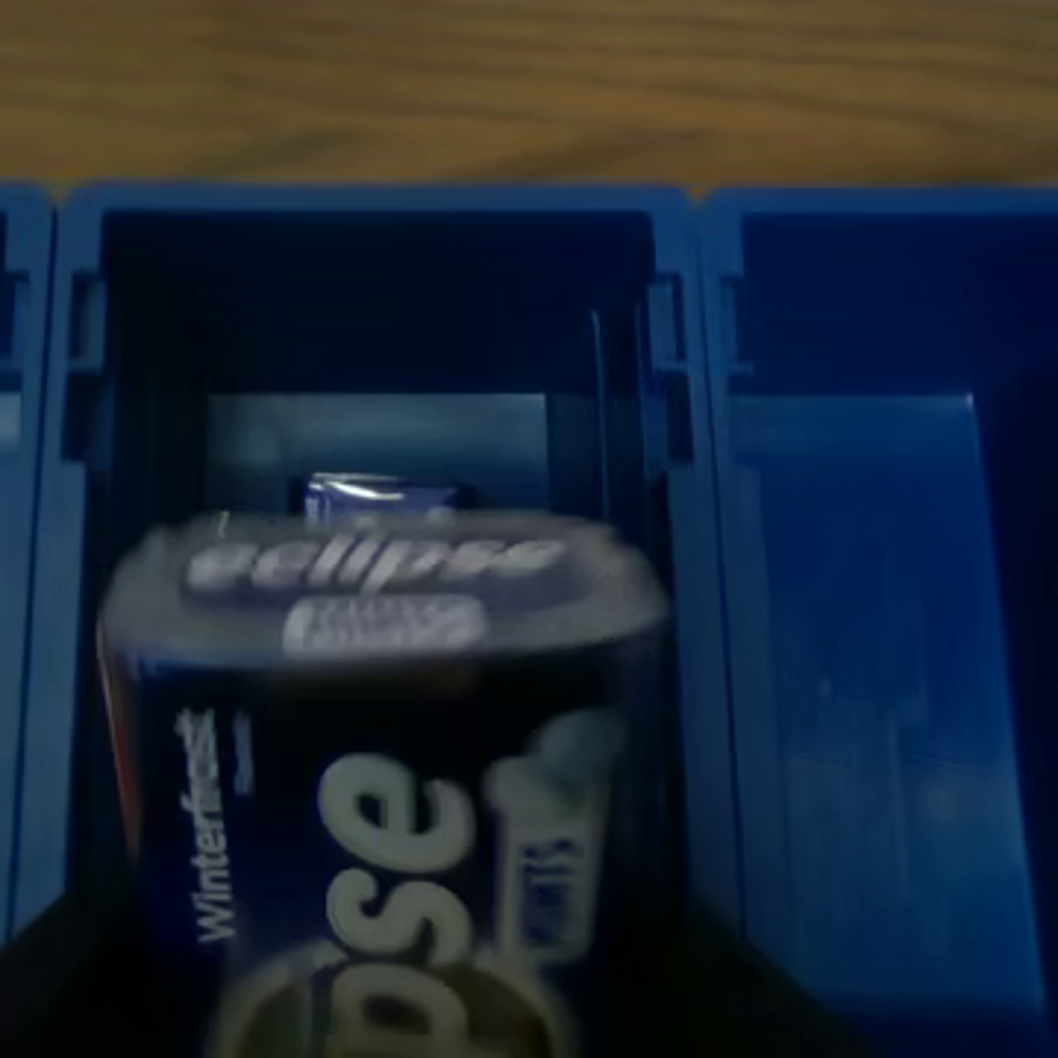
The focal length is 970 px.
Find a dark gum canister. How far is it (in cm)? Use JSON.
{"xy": [383, 768], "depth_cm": 6.4}
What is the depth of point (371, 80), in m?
0.24
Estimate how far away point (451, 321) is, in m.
0.18
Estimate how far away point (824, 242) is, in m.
0.16
